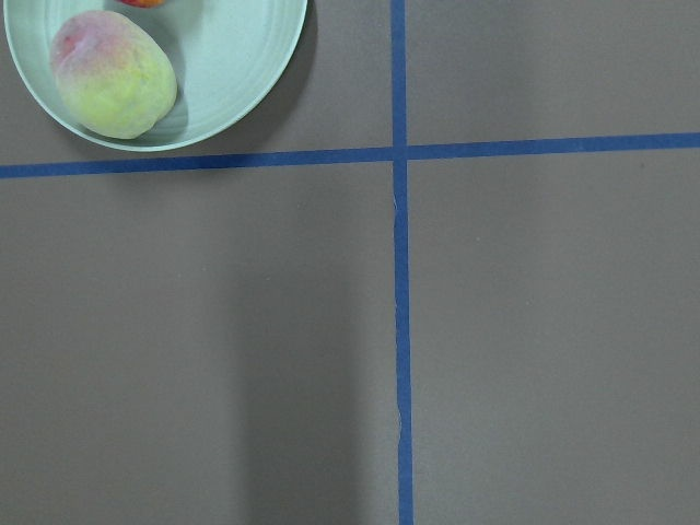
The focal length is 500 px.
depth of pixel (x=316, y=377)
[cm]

Its depth is about 37 centimeters.

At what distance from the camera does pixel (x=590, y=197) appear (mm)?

That's 349 millimeters.

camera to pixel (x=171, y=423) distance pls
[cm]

Looks like 38 centimeters.

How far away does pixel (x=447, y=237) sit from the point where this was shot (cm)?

Approximately 36 centimeters.

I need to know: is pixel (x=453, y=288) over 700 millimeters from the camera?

no

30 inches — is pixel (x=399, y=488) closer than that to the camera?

yes

